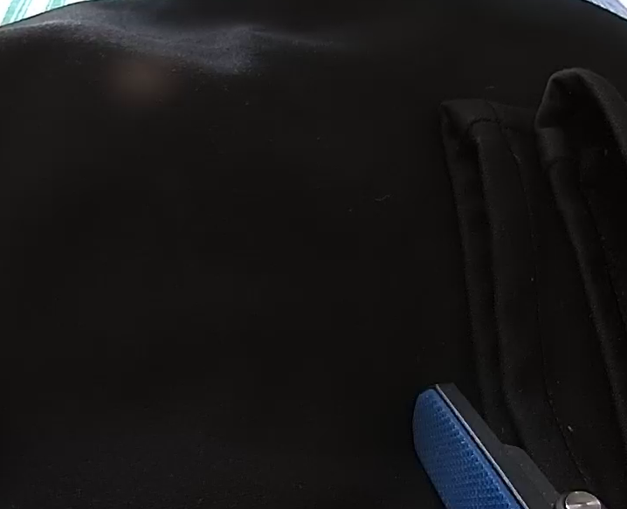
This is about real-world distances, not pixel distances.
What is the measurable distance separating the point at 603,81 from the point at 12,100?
0.496 feet

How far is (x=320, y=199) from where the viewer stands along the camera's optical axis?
0.389 feet

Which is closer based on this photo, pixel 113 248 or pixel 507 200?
pixel 113 248

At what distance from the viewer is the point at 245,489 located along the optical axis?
93 millimetres

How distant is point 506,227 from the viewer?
0.12 m

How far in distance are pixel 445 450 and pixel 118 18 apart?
142 millimetres

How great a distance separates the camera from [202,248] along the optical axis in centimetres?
11.0

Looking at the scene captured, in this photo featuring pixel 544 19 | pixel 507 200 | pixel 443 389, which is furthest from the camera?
pixel 544 19

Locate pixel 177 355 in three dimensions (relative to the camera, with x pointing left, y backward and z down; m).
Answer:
(0.026, -0.100, 0.020)

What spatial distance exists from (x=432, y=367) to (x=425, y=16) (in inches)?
4.15

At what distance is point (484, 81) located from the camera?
146mm

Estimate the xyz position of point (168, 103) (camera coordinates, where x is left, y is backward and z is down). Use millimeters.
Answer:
(33, -119, -35)

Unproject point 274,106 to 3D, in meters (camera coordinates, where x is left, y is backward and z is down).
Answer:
(0.009, -0.126, -0.035)

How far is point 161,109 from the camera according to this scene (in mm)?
118

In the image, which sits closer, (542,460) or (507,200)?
(542,460)

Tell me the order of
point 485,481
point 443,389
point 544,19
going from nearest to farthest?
point 485,481, point 443,389, point 544,19

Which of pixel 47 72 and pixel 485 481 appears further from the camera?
pixel 47 72

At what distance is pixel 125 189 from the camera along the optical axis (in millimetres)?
110

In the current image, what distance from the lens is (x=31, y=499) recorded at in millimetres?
84

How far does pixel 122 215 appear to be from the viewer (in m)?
0.11

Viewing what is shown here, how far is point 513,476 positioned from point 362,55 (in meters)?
0.11

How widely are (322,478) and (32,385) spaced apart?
5.9 cm

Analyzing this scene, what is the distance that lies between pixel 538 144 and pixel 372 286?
6.3cm
